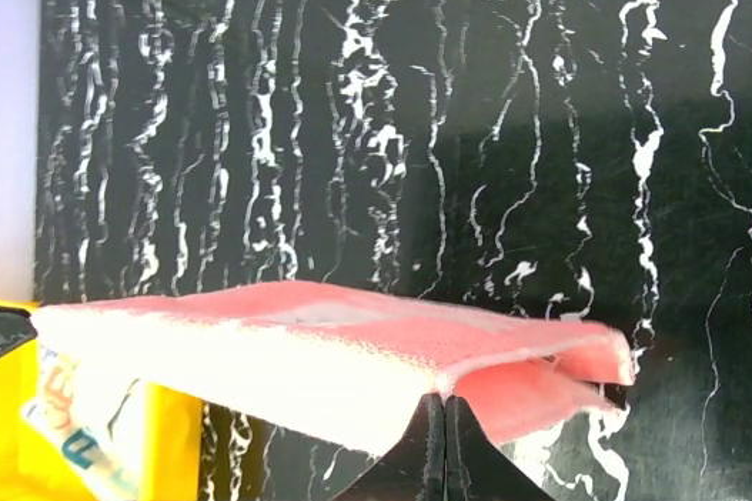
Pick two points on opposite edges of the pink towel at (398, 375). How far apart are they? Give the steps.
Actual size ≈ 31.6 cm
Edge pixels: (35, 323), (614, 407)
Size in the image = √((614 − 35)² + (407 − 323)²) = 585 px
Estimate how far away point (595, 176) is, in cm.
34.0
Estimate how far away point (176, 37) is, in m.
0.537
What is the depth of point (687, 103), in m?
0.314
